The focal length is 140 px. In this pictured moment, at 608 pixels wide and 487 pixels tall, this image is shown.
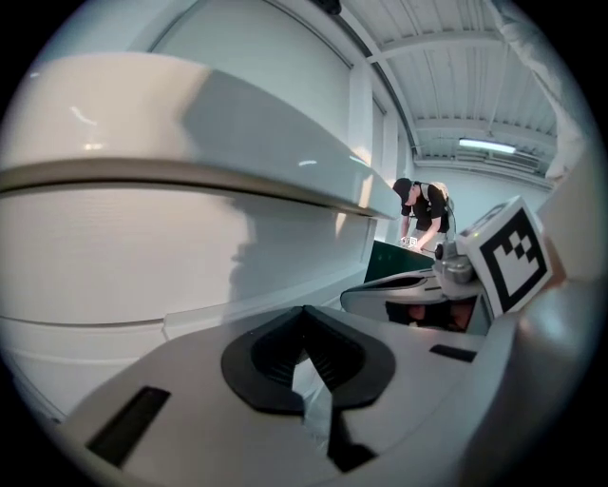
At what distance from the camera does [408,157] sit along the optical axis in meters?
2.235

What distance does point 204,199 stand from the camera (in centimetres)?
7.6

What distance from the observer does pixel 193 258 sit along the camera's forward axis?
0.093 meters

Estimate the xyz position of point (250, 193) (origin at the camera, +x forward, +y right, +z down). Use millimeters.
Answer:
(97, -37, -34)

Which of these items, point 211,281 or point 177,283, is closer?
point 177,283

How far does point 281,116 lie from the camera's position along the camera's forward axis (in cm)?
6.2

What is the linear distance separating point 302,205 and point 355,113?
61.79 inches

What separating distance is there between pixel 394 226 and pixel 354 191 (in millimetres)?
2456

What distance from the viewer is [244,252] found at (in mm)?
114

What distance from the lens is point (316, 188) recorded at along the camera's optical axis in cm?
9.0

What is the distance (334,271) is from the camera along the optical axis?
0.204 m

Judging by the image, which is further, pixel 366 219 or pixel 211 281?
pixel 366 219

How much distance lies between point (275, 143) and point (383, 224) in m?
2.224

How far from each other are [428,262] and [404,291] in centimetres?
36.9

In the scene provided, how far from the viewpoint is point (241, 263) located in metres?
0.112

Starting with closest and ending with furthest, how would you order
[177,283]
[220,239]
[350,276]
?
1. [177,283]
2. [220,239]
3. [350,276]

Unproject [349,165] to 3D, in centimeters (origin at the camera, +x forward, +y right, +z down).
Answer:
(10.7, 3.9, -6.3)

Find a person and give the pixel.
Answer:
(423, 210)
